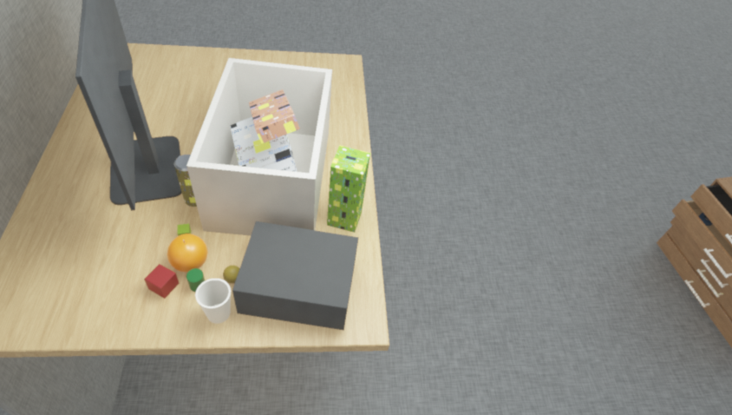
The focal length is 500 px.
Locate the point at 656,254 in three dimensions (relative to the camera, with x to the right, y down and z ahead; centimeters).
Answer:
(144.6, 23.5, 246.4)

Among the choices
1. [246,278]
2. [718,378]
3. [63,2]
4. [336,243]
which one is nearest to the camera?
[246,278]

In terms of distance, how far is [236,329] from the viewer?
3.354ft

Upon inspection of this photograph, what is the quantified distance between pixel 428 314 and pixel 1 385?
148.7cm

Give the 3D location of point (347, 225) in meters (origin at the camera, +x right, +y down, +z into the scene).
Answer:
(-0.045, 0.043, 1.195)

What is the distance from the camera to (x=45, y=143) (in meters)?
1.284

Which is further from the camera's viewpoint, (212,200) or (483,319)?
(483,319)

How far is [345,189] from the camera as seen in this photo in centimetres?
110.1

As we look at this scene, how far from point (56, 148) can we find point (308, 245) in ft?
2.478

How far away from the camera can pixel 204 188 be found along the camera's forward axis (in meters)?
1.053

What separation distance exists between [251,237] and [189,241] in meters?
0.134

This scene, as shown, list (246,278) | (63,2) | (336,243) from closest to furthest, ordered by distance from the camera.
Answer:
1. (246,278)
2. (336,243)
3. (63,2)

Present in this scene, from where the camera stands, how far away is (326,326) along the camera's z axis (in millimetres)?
1038

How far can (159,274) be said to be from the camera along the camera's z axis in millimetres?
1035

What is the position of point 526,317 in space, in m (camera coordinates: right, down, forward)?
(0.702, 0.479, 2.164)

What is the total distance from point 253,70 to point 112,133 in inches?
17.34

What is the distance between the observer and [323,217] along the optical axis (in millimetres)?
1231

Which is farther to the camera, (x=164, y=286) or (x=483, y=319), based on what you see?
(x=483, y=319)

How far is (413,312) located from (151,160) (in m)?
1.293

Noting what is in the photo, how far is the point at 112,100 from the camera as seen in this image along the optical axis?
96.3 cm

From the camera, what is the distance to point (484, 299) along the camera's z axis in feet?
7.214

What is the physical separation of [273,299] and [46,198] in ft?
2.132
